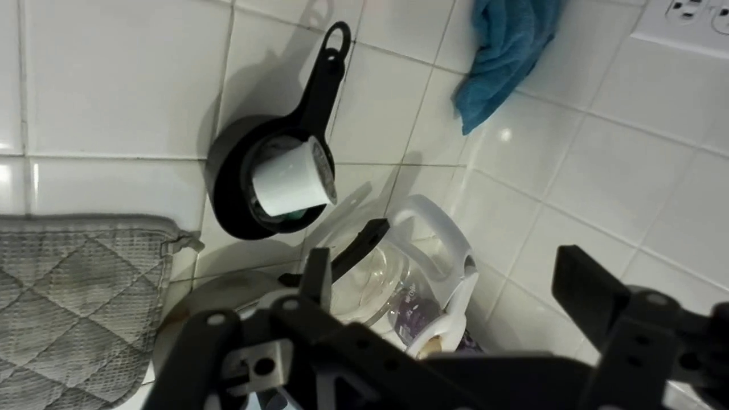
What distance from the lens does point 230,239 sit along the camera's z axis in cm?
37.4

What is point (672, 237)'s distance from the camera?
1.352 feet

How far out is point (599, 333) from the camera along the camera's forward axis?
0.130m

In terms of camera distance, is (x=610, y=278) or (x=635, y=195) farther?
(x=635, y=195)

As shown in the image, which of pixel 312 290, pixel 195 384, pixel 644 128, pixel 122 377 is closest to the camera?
pixel 195 384

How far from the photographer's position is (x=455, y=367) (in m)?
0.089

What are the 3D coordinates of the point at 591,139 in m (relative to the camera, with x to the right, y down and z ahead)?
(0.245, -0.074, 0.457)

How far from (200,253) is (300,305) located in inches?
10.98

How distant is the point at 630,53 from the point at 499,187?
20.1cm

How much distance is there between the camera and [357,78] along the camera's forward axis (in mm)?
381

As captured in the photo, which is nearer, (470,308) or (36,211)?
(36,211)

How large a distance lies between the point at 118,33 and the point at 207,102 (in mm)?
69

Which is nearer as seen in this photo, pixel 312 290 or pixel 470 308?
pixel 312 290

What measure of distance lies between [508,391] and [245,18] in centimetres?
29.3

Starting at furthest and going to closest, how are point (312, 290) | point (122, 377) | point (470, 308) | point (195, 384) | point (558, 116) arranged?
point (470, 308) > point (558, 116) > point (122, 377) > point (312, 290) > point (195, 384)

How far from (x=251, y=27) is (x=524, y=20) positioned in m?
0.286

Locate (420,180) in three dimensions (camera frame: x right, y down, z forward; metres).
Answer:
(0.065, -0.033, 0.517)

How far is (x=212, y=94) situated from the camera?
304mm

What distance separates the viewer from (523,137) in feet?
1.685

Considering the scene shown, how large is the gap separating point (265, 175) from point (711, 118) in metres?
0.404

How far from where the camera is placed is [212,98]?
1.000 ft

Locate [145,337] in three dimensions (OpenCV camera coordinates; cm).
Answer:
(-18.6, 10.9, 34.9)

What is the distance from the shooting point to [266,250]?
16.12 inches
